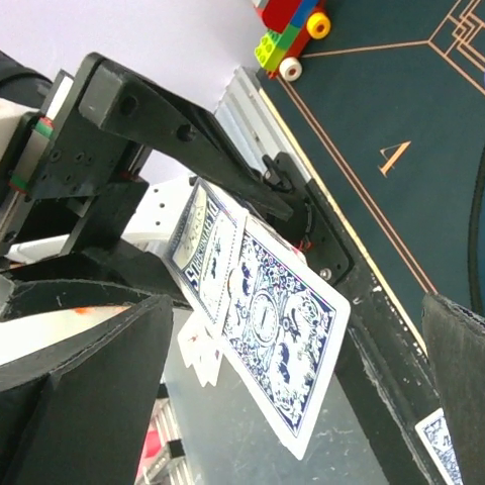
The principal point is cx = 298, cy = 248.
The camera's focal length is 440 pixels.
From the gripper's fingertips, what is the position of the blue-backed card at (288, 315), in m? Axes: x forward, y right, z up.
(0.012, -0.002, 0.002)
